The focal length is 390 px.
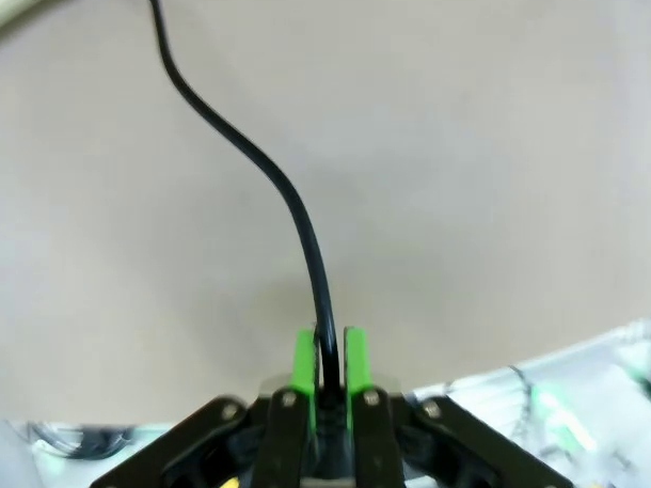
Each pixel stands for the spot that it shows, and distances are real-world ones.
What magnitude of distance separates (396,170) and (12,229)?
34.9 cm

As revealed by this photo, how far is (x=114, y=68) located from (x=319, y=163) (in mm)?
188

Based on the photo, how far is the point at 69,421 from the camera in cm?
31.4

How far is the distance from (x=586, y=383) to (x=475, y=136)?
0.435 m

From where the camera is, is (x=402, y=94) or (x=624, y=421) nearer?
(x=402, y=94)

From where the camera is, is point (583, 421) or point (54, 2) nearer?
point (54, 2)

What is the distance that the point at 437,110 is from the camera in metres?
0.273

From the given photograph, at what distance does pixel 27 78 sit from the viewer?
10.12 inches

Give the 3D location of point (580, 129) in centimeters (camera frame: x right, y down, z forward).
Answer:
(22.1, -10.0, 27.6)

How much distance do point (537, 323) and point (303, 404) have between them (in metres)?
0.284

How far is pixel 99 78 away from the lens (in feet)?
0.858

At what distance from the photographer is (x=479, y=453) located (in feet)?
0.249

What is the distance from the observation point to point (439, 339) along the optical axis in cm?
30.3

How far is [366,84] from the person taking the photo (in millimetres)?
269

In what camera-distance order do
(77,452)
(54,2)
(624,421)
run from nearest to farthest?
(54,2) → (624,421) → (77,452)

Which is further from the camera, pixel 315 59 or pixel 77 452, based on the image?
pixel 77 452

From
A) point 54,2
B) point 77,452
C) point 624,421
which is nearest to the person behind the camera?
point 54,2

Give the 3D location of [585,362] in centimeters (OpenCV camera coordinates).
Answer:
(37.8, 17.1, 45.6)

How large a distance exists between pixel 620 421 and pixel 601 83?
45.0cm

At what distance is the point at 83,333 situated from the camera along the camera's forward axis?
0.977ft

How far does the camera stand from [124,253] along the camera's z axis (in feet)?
0.939

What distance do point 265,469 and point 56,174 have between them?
1.037ft

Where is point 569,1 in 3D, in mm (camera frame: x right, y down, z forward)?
(224, -223, 254)
